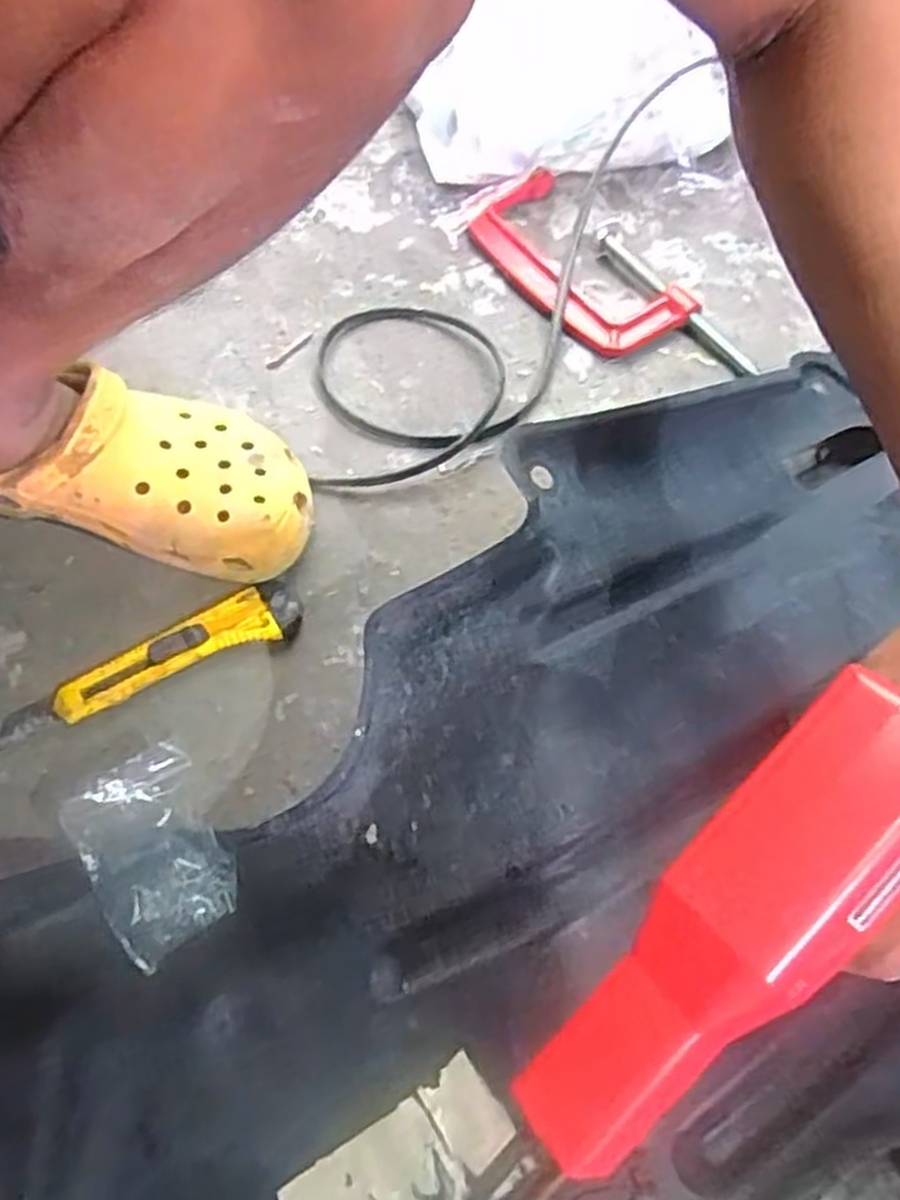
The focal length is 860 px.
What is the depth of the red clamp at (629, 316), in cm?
65.4
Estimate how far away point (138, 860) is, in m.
0.408
